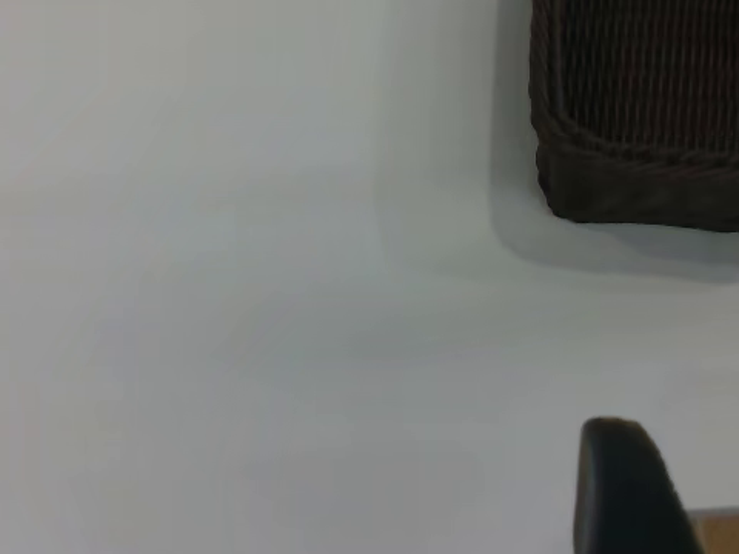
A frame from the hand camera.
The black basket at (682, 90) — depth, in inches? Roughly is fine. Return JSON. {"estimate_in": 23}
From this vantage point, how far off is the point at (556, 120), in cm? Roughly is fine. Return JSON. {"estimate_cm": 45}
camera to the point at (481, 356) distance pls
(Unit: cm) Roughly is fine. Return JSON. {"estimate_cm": 51}
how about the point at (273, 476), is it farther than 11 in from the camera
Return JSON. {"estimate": true}
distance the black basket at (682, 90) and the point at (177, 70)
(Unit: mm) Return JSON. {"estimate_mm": 314}
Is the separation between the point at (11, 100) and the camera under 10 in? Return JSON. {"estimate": false}
